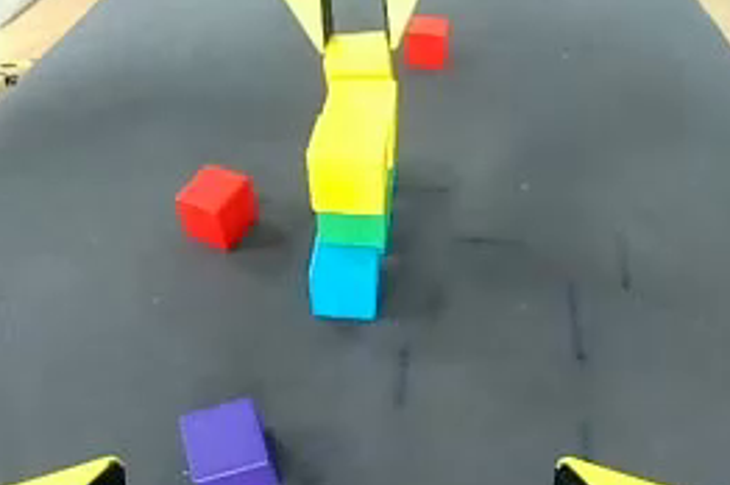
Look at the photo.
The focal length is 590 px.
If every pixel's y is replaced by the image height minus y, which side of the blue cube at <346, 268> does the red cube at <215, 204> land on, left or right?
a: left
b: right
a: left
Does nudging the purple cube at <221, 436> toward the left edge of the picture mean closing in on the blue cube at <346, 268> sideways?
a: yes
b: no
b: no
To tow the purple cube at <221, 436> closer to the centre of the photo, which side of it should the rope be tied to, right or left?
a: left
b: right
b: right
